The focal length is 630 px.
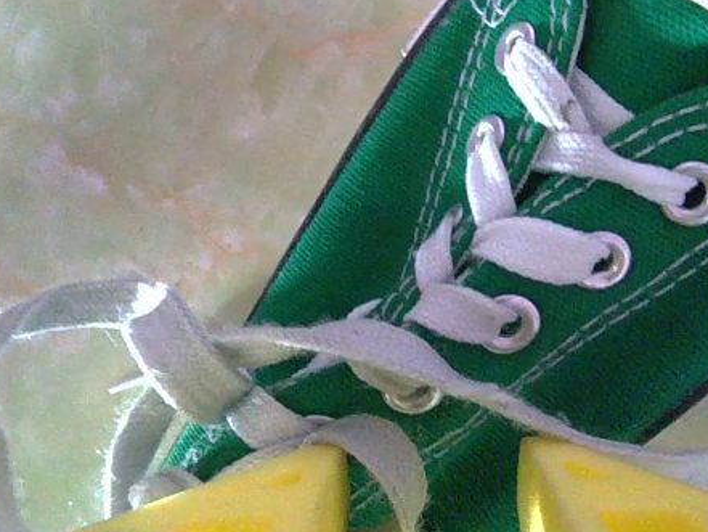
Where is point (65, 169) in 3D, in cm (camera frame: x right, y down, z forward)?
(-9.5, -3.2, 21.4)

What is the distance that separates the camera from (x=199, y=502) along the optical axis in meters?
0.077

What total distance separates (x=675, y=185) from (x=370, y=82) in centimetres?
9.1

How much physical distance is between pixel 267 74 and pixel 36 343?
4.59 inches

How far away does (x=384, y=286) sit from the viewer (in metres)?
0.122

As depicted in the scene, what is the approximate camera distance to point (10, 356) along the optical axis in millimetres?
220

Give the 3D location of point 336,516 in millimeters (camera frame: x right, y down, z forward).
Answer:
(-2, 34, 87)

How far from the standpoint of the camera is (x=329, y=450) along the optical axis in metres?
0.088

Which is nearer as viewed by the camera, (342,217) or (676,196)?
(676,196)

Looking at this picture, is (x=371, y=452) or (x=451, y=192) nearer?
(x=371, y=452)

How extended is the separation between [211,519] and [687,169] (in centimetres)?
7.8

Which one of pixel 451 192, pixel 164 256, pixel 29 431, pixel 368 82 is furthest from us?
pixel 29 431

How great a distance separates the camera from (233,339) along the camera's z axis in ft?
0.317

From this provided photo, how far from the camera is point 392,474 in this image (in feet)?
0.300

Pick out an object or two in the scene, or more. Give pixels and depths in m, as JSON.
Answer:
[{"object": "metal eyelets", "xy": [607, 266], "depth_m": 0.091}]

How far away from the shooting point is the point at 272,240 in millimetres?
170

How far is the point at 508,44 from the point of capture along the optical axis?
108 mm

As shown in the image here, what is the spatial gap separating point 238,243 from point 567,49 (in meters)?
0.108
